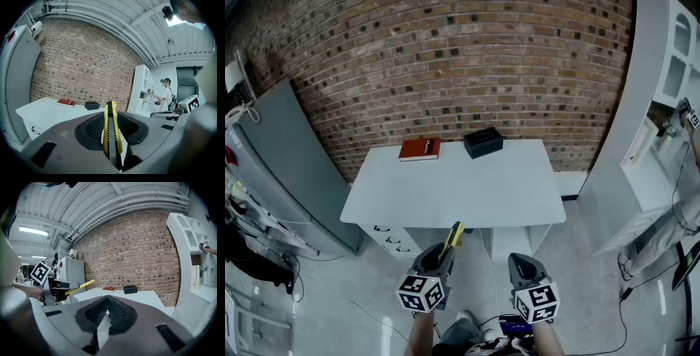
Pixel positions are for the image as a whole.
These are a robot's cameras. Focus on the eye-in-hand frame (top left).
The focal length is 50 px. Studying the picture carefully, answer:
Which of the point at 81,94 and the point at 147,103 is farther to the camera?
the point at 147,103

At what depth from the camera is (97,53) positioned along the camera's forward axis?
0.852 m

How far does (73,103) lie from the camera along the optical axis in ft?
2.141

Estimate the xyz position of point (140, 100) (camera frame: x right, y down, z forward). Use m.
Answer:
(0.684, 0.309, 1.019)

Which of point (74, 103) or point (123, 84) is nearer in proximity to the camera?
point (74, 103)

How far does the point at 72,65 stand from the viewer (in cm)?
67.6

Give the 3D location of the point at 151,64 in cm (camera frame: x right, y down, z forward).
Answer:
(176.1, -92.3, 167.5)

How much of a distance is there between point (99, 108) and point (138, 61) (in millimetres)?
1778

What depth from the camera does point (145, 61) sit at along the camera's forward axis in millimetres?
1702

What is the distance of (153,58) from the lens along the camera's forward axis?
4.840 feet

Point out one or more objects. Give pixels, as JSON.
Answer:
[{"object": "yellow-and-black plastic utility knife", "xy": [110, 132]}]

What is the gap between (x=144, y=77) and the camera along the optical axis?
1.084 m

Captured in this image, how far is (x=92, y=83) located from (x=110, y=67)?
0.466 meters

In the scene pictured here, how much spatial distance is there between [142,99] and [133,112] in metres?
0.373

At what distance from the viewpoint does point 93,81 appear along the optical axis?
0.855 metres

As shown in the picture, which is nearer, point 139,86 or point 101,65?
point 101,65

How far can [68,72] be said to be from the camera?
25.76 inches

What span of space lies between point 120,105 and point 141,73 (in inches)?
36.58
